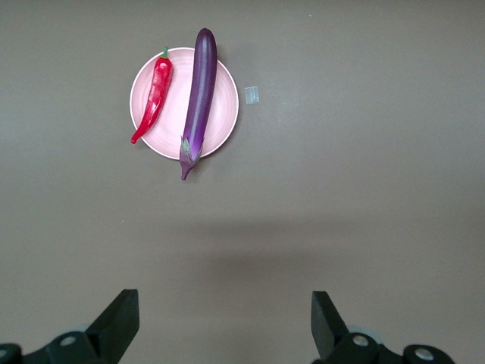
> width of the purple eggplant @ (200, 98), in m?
A grasp on the purple eggplant @ (200, 98) requires a jaw opening of about 0.04m.
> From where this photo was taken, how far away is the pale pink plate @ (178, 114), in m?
The pale pink plate @ (178, 114) appears at a camera distance of 0.55m.
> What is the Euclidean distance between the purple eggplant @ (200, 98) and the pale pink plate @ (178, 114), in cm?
The real-world distance between the purple eggplant @ (200, 98) and the pale pink plate @ (178, 114) is approximately 8cm.
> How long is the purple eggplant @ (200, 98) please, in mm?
The actual length of the purple eggplant @ (200, 98) is close to 236mm.
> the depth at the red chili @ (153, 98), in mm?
The distance from the camera to the red chili @ (153, 98) is 526mm.
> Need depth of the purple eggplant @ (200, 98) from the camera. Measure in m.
In this image, the depth of the purple eggplant @ (200, 98) is roughly 0.49m.
